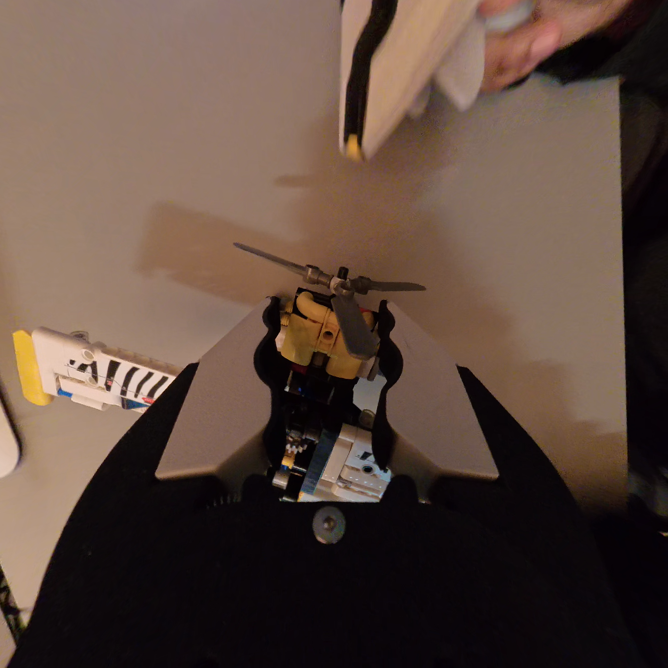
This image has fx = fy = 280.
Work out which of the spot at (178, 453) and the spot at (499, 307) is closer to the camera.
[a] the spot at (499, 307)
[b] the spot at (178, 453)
[b]
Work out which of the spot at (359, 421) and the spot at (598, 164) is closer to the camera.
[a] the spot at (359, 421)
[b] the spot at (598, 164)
[a]
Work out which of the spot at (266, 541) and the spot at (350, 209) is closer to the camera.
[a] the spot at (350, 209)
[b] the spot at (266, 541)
[b]
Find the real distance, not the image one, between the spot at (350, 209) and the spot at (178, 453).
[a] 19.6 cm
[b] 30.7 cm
[a]
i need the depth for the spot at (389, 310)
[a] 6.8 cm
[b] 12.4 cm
[b]
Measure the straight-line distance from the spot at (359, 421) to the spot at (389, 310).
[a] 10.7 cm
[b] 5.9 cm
[b]
